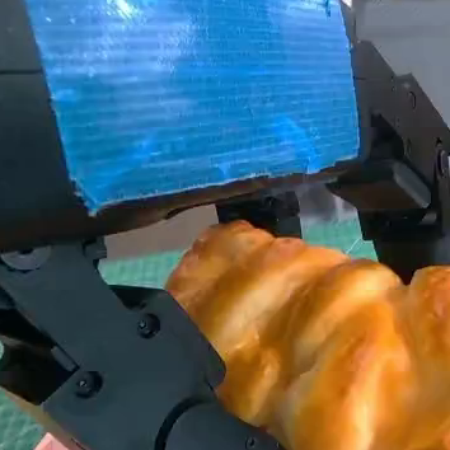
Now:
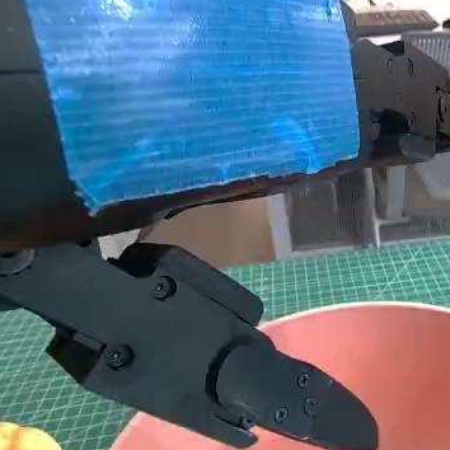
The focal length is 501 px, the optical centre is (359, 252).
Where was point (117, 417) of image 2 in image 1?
hidden
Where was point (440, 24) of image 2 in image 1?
out of view
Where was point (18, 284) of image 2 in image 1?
on the gripper
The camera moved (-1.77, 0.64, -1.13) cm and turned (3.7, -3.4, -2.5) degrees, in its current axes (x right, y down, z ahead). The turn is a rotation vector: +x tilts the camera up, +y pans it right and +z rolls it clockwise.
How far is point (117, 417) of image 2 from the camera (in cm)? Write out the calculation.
In image 1: hidden, so can't triangulate
Estimated depth ≈ 31.2 cm
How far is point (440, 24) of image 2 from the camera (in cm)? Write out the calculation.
In image 1: out of view, so can't triangulate
Estimated depth ≈ 114.2 cm
